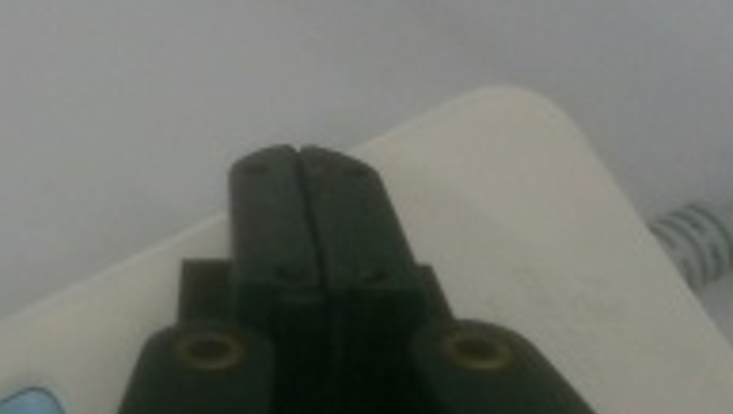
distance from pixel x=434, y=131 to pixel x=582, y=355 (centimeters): 4
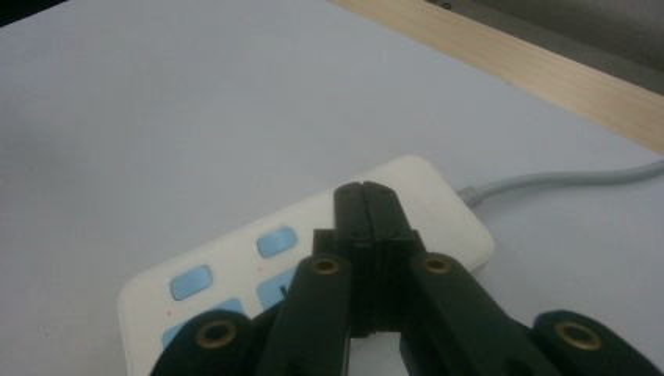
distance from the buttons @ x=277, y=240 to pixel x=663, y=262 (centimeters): 21
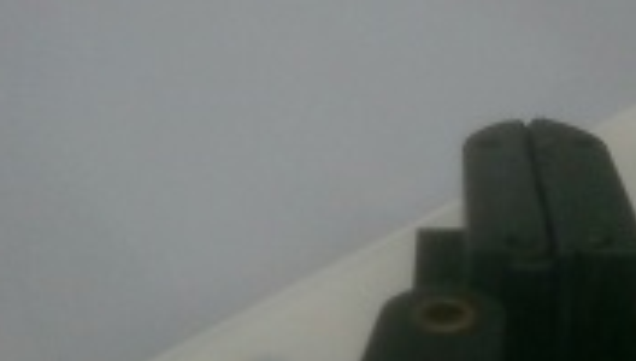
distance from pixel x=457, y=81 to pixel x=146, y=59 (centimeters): 7
